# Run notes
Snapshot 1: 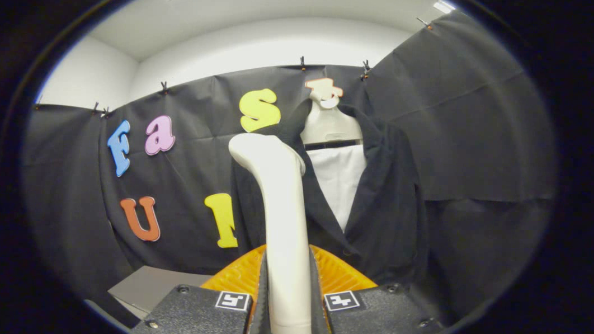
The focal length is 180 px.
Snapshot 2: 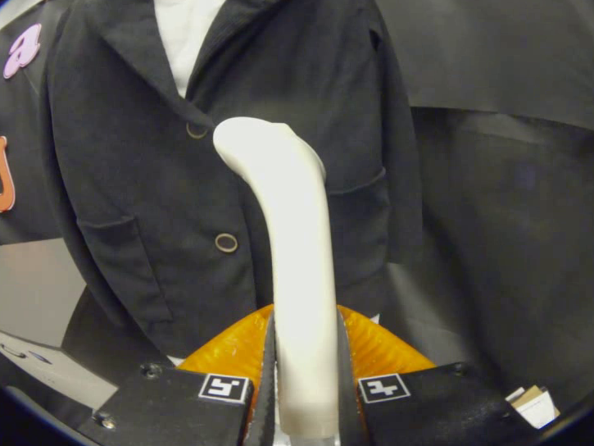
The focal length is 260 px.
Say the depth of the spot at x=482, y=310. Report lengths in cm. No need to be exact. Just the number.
49
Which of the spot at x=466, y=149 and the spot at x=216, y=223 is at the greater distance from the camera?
spot at x=466, y=149
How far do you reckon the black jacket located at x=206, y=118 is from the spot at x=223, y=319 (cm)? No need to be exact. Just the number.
24
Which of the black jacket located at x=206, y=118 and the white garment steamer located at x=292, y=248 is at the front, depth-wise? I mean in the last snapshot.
white garment steamer
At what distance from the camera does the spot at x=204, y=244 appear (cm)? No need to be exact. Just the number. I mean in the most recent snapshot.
24
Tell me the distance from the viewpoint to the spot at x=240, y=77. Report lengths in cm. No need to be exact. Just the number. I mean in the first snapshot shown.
77
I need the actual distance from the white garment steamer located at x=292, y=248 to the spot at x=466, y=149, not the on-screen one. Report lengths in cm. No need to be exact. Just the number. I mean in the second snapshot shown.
45
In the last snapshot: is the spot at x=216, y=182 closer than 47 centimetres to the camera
Yes
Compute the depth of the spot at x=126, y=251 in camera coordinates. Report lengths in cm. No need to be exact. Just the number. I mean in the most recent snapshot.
22
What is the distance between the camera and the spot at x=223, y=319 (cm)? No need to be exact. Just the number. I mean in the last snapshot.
27
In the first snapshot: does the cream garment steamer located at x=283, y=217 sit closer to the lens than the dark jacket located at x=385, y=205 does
Yes
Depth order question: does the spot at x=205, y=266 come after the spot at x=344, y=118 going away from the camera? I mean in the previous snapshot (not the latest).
Yes
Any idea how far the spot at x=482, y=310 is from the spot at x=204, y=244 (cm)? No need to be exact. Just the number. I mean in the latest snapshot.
64
